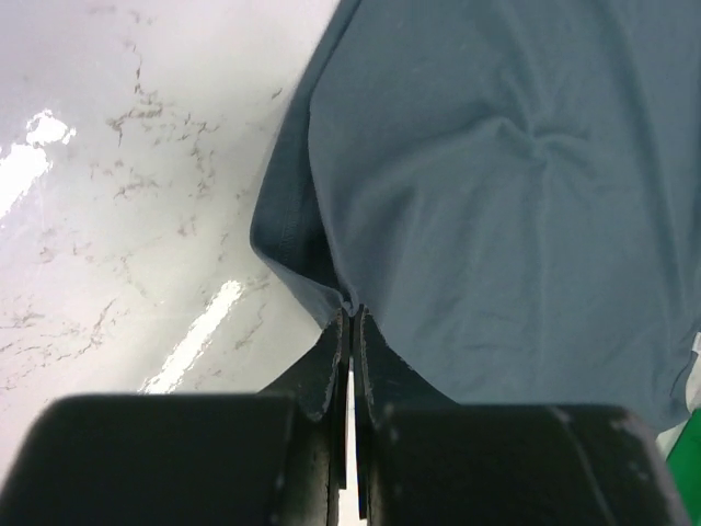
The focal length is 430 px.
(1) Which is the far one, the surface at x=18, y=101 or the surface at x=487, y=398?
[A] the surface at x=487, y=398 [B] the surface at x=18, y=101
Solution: [A]
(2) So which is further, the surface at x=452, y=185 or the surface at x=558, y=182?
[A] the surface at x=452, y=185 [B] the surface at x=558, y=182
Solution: [B]
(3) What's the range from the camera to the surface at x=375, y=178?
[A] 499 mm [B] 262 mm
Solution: [B]
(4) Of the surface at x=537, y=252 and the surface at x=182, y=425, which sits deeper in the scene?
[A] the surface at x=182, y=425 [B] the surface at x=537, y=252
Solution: [B]
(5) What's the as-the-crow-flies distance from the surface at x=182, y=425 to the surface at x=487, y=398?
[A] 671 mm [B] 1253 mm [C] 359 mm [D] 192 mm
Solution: [C]
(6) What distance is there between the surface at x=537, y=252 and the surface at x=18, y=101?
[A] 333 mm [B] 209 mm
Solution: [A]
